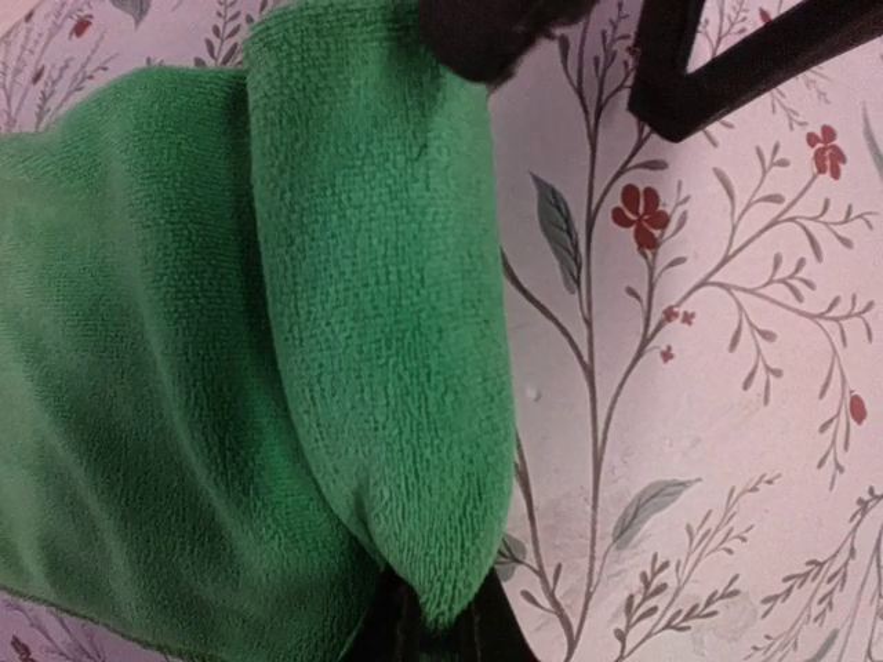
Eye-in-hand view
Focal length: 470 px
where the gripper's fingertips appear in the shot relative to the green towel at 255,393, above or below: below
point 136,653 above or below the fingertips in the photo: below
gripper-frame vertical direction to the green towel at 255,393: up
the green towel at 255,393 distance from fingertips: 2.1 in
